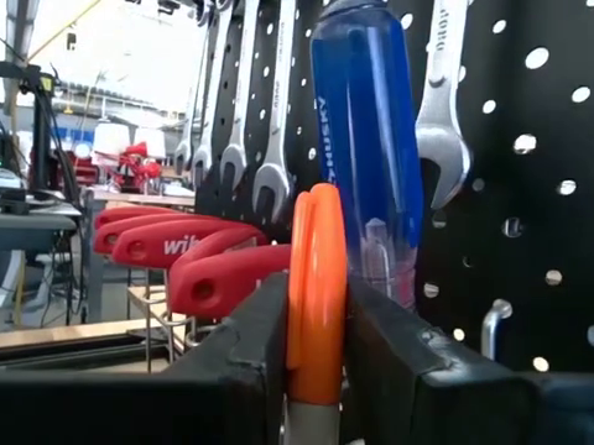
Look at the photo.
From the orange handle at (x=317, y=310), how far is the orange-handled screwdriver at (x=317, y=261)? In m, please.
Approximately 0.011 m
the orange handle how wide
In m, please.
Approximately 0.013 m
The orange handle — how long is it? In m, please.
Approximately 0.050 m
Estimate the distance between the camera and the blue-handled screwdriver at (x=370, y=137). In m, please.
Approximately 0.108 m
